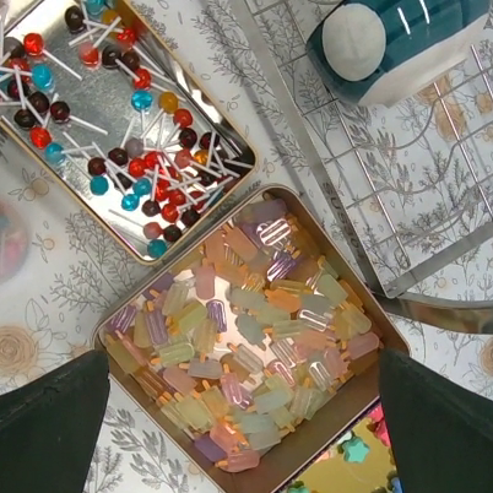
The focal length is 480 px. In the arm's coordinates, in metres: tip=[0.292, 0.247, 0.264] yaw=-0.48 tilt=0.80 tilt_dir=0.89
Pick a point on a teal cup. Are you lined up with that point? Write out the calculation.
Teal cup: at (394, 37)
Spot straight below the gripper: (187, 297)
Gap right in the image ≈ 0.108 m
Gap up in the image ≈ 0.156 m
Image right, in the arm's axes = (cos(yaw), sin(yaw)) = (cos(-0.48), sin(-0.48)) = (0.887, -0.462)
Image up, in the arm's axes = (-sin(yaw), cos(yaw)) = (0.462, 0.887)
Move = gap right * image right + gap up * image up = 0.108 * (0.887, -0.462) + 0.156 * (0.462, 0.887) = (0.168, 0.088) m
Goal = tip + move = (0.292, 0.247) + (0.168, 0.088) = (0.460, 0.335) m
Length of the move = sqrt(0.168^2 + 0.088^2) = 0.190 m
Lined up (within 0.02 m)? 0.190 >= 0.02, so no
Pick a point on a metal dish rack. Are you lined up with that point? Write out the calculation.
Metal dish rack: at (444, 160)
Spot straight below the gripper: (187, 297)
Gap right in the image ≈ 0.227 m
Gap up in the image ≈ 0.117 m
Image right, in the arm's axes = (cos(yaw), sin(yaw)) = (cos(-0.48), sin(-0.48)) = (0.887, -0.462)
Image up, in the arm's axes = (-sin(yaw), cos(yaw)) = (0.462, 0.887)
Move = gap right * image right + gap up * image up = 0.227 * (0.887, -0.462) + 0.117 * (0.462, 0.887) = (0.255, -0.001) m
Goal = tip + move = (0.292, 0.247) + (0.255, -0.001) = (0.547, 0.246) m
Length of the move = sqrt(0.255^2 + (-0.001)^2) = 0.255 m
Lined up (within 0.02 m)? 0.255 >= 0.02, so no
